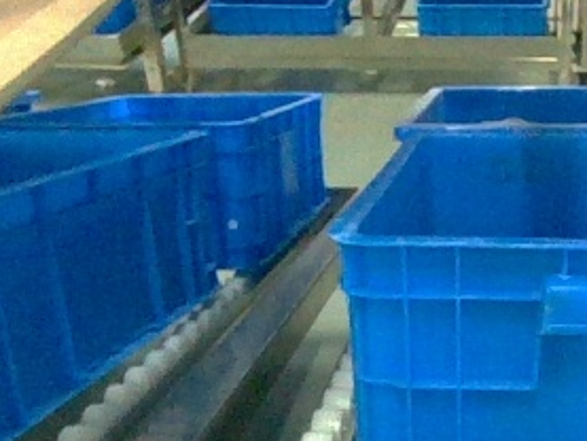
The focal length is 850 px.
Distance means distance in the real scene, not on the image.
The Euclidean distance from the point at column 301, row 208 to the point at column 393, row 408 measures 67.5 cm.
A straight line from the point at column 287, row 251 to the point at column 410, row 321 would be 65.9 cm long.
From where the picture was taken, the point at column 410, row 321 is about 42.7 cm away.
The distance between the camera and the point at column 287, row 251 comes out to 108.3 cm.
